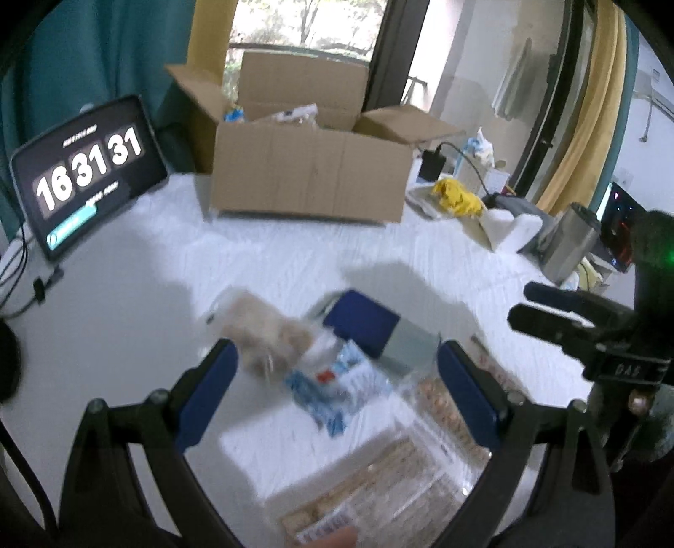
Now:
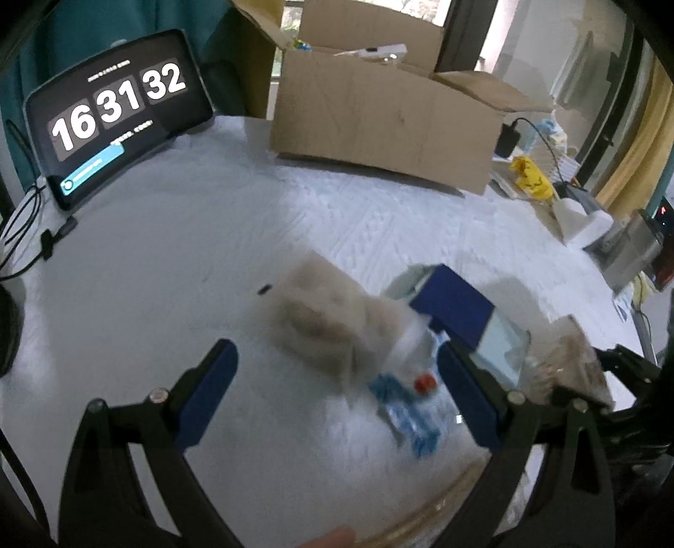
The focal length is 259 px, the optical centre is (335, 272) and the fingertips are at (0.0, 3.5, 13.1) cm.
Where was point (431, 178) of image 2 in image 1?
[350, 215]
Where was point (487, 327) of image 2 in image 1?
[392, 334]
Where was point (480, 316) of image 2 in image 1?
[386, 326]
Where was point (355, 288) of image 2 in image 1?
[274, 313]
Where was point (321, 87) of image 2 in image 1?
[247, 152]
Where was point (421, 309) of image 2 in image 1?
[328, 324]
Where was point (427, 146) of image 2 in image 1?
[341, 190]
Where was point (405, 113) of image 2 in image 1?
[318, 165]
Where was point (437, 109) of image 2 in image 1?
[348, 157]
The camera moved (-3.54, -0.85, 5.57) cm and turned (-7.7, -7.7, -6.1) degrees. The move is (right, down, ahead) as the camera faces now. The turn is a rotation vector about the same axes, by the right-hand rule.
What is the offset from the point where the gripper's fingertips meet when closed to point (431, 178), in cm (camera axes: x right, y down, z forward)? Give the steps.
Same point in image 1: (350, 215)
Lens distortion: too large to triangulate
Depth ≈ 26.1 cm
Right of the camera ≈ 10.7 cm
Down from the camera ≈ -10.5 cm
Offset = (right, down, depth) − fingertips = (10.7, -10.5, 26.1) − (0.0, 3.5, 13.1) = (10.7, -14.0, 13.0) cm
Between the fingers? no
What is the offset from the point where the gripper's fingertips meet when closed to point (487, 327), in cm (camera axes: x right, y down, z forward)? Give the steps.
Same point in image 1: (392, 334)
Lens distortion: too large to triangulate
Depth ≈ 16.2 cm
Right of the camera ≈ 11.1 cm
Down from the camera ≈ 4.0 cm
Offset = (right, down, depth) − fingertips = (11.1, 4.0, 16.2) − (0.0, 3.5, 13.1) = (11.1, 0.5, 3.1) cm
Between the fingers? no
